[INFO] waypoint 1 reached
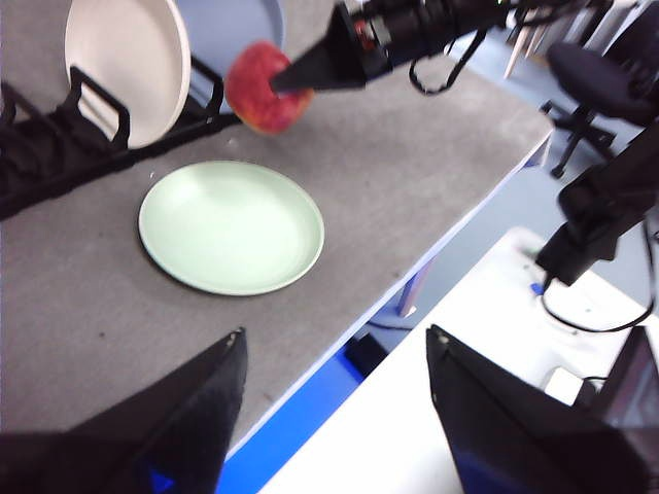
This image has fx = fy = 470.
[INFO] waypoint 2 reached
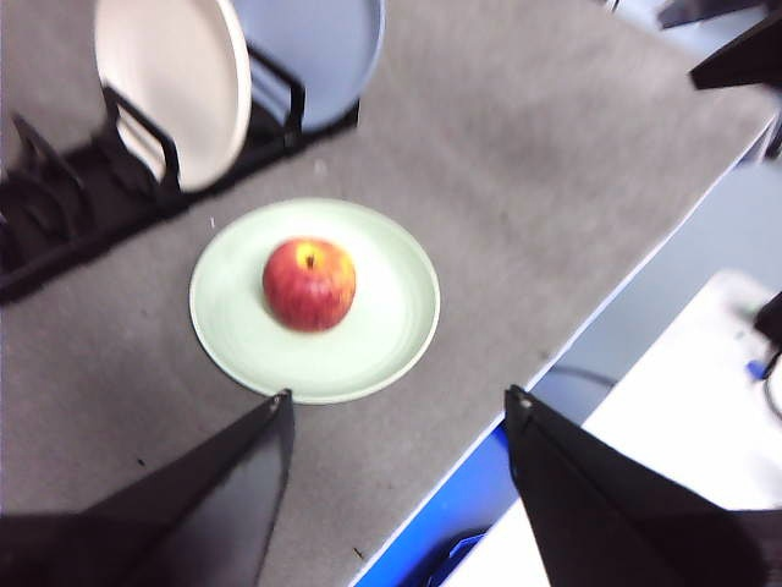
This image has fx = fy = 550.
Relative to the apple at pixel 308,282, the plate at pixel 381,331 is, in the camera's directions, 5.1 centimeters right, 4.0 centimeters down and 5.2 centimeters forward.
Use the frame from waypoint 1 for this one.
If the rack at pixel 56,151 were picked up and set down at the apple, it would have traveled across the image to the right.
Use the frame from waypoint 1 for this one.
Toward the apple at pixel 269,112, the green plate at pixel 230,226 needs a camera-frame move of 5.5 centimeters right, 11.3 centimeters up and 6.5 centimeters back.
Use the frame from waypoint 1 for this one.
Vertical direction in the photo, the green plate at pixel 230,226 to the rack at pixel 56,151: up.
